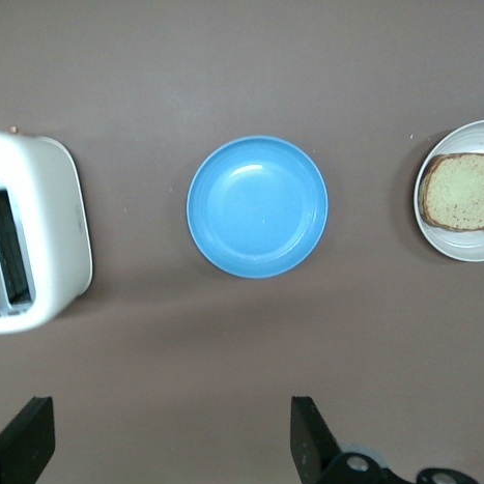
> The blue plate at pixel 257,207 relative to the end effector axis, up/down, as seen from the wrist camera?
[1] down 91mm
[2] up 91mm
[2]
> Give the lateral move that would center the gripper on the blue plate at pixel 257,207.
[1] left 94mm
[2] right 94mm
[2]
> With 300mm more along my pointing direction, would I still be short of the blue plate at pixel 257,207?
[1] Yes
[2] No
[1]
> Tell me the end-effector-frame translation to the white toaster at pixel 56,223.
[1] right 157mm; down 70mm; forward 311mm
[2] right 157mm; up 70mm; forward 311mm
[3] left 157mm; up 70mm; forward 311mm
[4] left 157mm; down 70mm; forward 311mm
[3]
